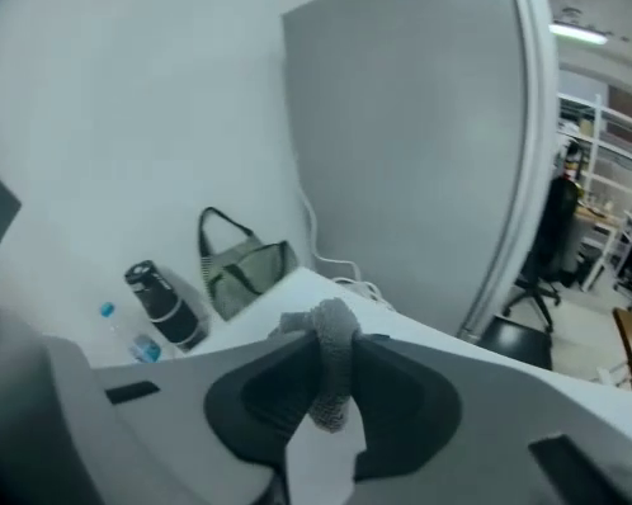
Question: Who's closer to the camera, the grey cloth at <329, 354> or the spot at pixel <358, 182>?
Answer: the grey cloth at <329, 354>

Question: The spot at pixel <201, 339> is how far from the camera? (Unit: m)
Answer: 0.411 m

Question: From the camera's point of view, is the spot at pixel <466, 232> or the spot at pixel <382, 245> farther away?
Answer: the spot at pixel <382, 245>

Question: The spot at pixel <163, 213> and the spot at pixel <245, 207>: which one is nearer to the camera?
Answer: the spot at pixel <163, 213>

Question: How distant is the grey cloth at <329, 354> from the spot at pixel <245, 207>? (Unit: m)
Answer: 0.500 m

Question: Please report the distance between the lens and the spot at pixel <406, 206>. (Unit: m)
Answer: 0.410 m

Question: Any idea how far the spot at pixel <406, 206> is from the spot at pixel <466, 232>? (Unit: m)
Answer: 0.154 m

